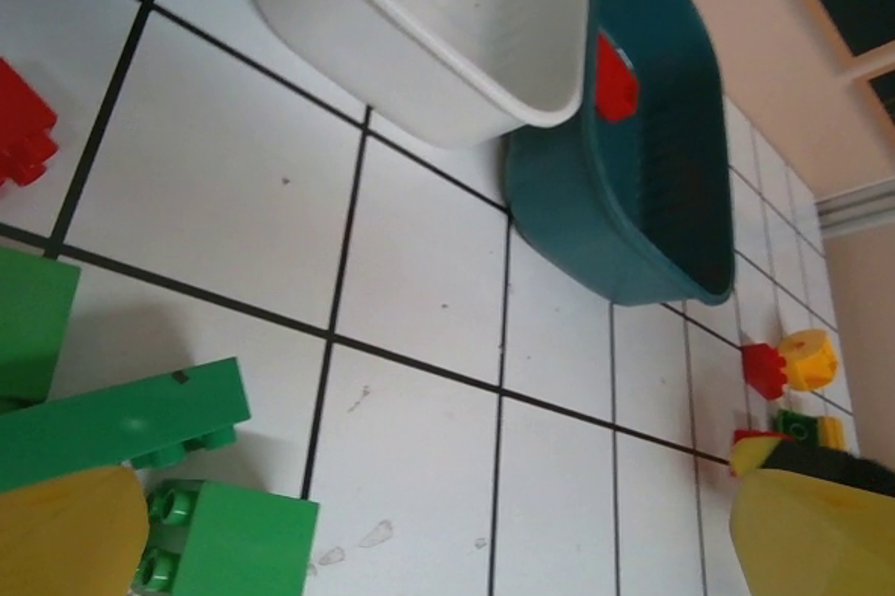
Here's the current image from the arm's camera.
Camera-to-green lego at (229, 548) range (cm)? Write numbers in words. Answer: sixteen centimetres
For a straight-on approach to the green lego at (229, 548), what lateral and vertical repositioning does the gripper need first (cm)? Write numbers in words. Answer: left by six centimetres; down by six centimetres
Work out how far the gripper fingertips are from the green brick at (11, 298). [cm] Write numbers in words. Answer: thirteen centimetres
